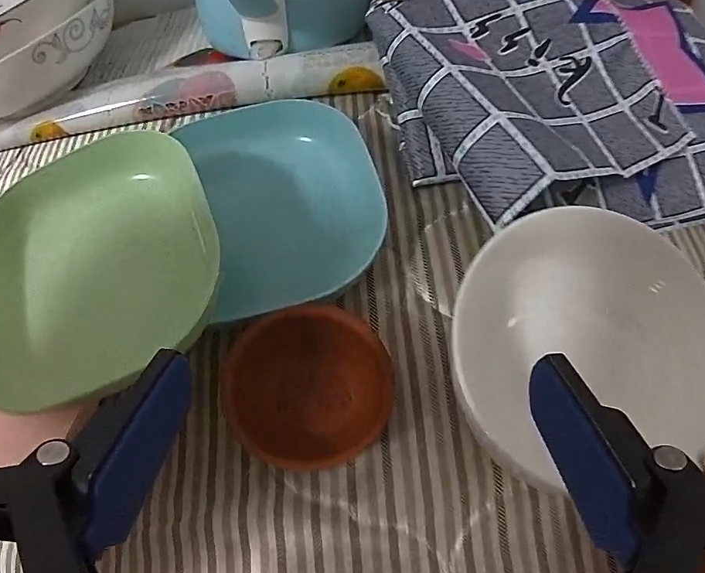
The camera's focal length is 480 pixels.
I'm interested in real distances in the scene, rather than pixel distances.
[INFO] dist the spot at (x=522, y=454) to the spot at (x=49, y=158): 372 mm
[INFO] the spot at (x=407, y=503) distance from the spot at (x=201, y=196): 161 mm
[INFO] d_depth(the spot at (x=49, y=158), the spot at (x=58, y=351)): 114 mm
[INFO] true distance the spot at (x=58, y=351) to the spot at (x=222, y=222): 117 mm
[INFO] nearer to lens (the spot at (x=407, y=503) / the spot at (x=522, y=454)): the spot at (x=522, y=454)
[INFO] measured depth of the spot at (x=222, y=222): 263 mm
